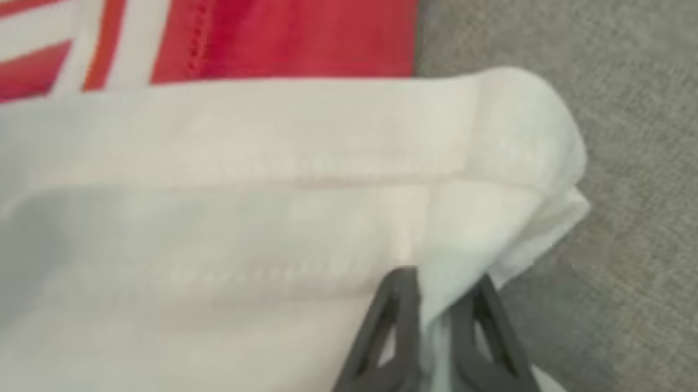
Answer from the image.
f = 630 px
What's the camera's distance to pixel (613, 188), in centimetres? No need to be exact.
Roughly 11 cm

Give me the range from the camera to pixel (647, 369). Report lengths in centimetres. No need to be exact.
Roughly 10 cm

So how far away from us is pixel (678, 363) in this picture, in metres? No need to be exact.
Roughly 0.10 m

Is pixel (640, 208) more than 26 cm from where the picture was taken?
Nope

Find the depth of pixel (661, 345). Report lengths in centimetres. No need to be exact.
Roughly 10 cm

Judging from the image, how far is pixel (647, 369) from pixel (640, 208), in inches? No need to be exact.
Roughly 1 in

